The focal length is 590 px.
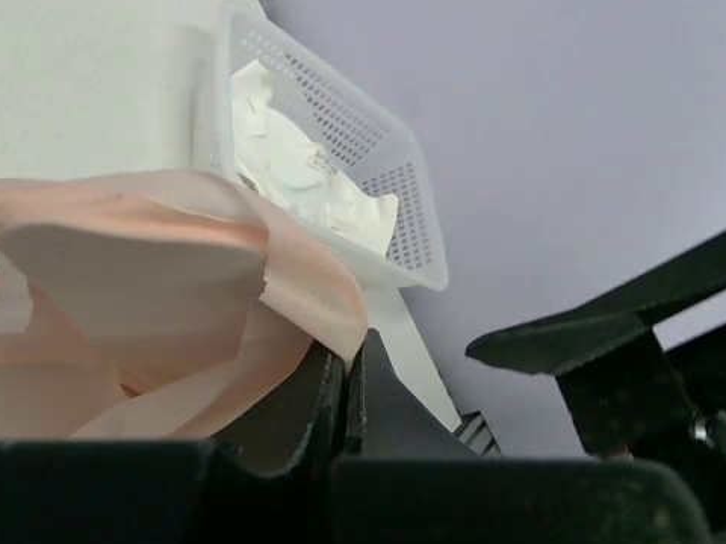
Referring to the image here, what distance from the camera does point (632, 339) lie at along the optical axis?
24.9 centimetres

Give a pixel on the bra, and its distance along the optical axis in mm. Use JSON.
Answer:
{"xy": [123, 286], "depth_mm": 141}

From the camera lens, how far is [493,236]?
816mm

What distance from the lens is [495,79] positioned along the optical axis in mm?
772

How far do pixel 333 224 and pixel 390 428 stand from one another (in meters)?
0.66

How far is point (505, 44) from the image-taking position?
75.7 cm

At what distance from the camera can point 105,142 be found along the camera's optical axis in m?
0.55

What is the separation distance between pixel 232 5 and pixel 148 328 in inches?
21.88

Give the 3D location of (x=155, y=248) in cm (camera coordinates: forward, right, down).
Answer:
(13.1, -4.6, -0.5)

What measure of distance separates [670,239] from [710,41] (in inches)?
8.93

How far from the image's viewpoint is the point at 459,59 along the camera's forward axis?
0.79m

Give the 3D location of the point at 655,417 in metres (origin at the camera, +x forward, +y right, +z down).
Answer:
(0.243, 0.122, 0.061)

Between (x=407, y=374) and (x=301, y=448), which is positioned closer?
(x=301, y=448)

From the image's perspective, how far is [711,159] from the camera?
2.175 ft

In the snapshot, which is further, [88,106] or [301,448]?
[88,106]

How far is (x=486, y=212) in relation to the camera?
32.09 inches

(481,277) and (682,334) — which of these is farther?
(481,277)

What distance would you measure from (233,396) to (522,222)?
698 mm
